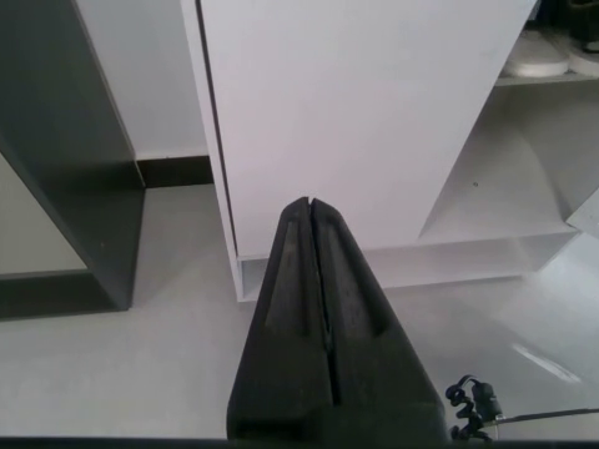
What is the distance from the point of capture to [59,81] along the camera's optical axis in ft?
1.544

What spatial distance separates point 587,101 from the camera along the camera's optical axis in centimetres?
56.7

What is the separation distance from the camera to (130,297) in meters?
0.652

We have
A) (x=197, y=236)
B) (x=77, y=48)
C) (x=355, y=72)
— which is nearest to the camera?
(x=355, y=72)

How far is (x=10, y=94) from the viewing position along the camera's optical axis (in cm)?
36.9

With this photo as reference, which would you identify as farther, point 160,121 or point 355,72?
point 160,121

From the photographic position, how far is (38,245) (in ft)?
1.568

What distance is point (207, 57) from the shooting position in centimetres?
32.3

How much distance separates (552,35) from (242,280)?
1.687 ft

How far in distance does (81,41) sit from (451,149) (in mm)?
505

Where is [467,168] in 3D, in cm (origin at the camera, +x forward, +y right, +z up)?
(66.9, 26.7, 8.9)

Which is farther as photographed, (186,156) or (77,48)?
(186,156)

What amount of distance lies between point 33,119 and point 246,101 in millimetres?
235

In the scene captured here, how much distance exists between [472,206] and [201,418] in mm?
506

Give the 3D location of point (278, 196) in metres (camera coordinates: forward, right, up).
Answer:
(0.466, -0.025, 0.032)

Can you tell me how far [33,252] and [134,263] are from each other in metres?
0.209

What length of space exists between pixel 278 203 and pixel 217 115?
0.142 m

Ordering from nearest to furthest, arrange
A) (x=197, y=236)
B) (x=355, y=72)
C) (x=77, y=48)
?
(x=355, y=72) < (x=77, y=48) < (x=197, y=236)

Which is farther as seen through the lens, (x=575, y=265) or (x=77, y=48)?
(x=575, y=265)

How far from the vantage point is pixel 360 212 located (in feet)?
1.679

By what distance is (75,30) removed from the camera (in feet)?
1.729

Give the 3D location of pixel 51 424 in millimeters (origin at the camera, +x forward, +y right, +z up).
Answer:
(553, -353, -286)

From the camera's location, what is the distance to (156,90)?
0.657 m
